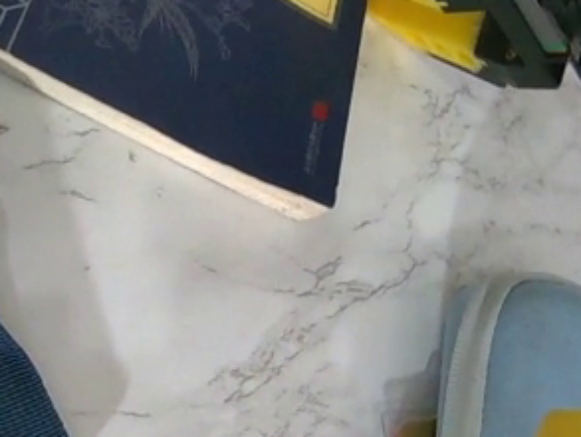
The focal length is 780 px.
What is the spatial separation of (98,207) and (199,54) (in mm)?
65

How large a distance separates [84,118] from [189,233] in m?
0.052

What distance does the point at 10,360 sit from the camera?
205 millimetres

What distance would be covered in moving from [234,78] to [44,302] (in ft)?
0.336

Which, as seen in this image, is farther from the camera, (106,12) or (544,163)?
(544,163)

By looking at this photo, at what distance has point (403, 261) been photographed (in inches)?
12.39

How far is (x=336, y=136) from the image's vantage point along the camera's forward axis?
0.288 meters

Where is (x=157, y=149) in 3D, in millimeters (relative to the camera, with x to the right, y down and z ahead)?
(-45, -23, 259)

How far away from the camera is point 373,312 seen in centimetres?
30.1

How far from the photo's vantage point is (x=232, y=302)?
0.871 ft

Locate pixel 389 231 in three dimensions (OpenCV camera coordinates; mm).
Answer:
(37, 5, 314)

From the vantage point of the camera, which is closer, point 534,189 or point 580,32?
point 580,32

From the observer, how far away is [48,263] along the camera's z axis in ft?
0.754

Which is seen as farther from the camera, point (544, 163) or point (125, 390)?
point (544, 163)

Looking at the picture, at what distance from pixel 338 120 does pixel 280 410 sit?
10.6 cm

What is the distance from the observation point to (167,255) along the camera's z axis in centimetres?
25.4

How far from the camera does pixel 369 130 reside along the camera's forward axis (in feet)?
1.047

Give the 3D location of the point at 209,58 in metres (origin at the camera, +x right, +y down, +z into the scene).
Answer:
(-0.029, -0.055, 0.267)

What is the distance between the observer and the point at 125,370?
23.8 cm

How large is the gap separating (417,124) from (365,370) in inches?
4.22

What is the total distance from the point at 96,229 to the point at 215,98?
62 mm
